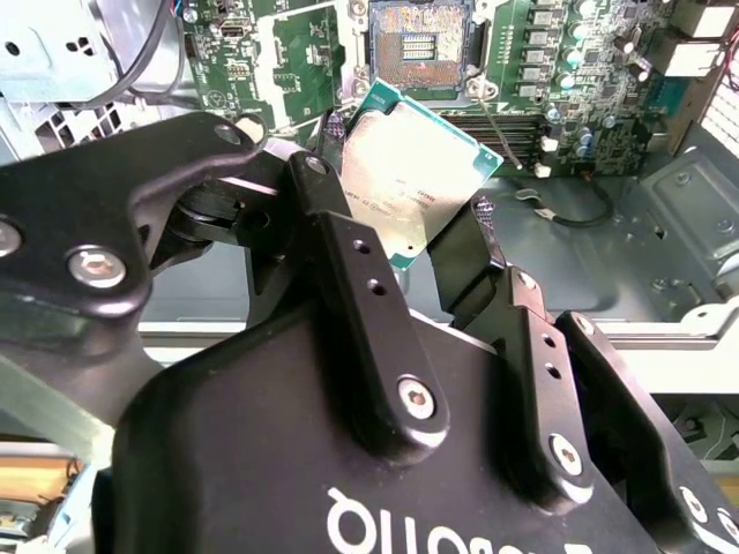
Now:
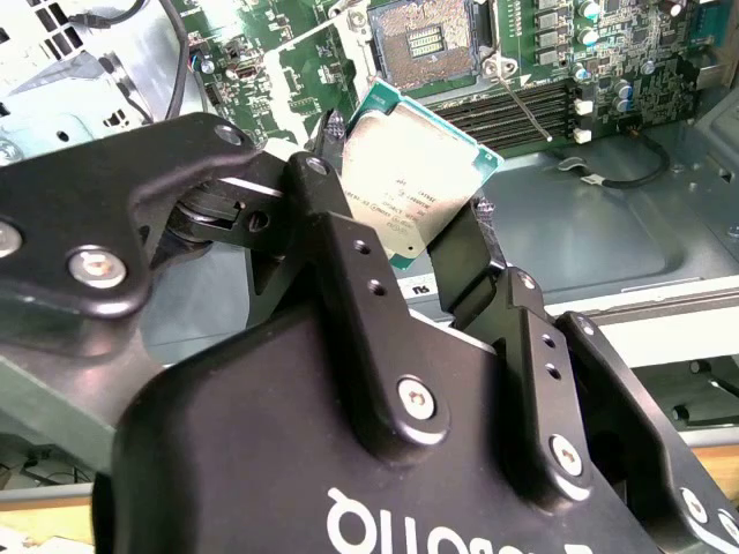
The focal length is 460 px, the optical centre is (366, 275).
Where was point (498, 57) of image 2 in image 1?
[482, 79]
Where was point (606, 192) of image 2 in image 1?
[554, 227]
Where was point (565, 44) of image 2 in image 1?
[544, 82]
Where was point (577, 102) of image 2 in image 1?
[544, 138]
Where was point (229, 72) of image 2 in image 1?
[213, 26]
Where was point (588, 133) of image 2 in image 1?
[547, 169]
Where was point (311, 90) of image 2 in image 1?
[294, 67]
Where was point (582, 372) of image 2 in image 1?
on the gripper
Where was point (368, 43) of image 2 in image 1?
[363, 34]
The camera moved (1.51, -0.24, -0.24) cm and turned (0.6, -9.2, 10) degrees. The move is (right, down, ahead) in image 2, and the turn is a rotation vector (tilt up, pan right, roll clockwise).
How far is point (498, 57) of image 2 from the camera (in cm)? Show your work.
In image 1: (482, 79)
Lens distortion: small
Without the rotation = (482, 79) rotated by (-0.6, 9.2, -10) degrees = (525, 51)
Shift in x = 525 - 498 = 27 px
Pixels from centre = 525 - 366 = 159 px
Depth = (focal length * move right - pixels from centre * move ahead) / shift = (460 * 1.51 - 159 * (-0.24)) / 27 = (694.6 - (-38.16)) / 27 = 732.76 / 27 = 27.1 cm
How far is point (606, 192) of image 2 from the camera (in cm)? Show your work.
In image 1: (554, 227)
Lens distortion: small
Without the rotation = (554, 227) rotated by (-0.6, 9.2, -10) degrees = (634, 187)
Shift in x = 634 - 606 = 28 px
Pixels from centre = 634 - 366 = 268 px
Depth = (focal length * move right - pixels from centre * move ahead) / shift = (460 * 1.51 - 268 * (-0.24)) / 28 = (694.6 - (-64.32)) / 28 = 758.92 / 28 = 27.1 cm
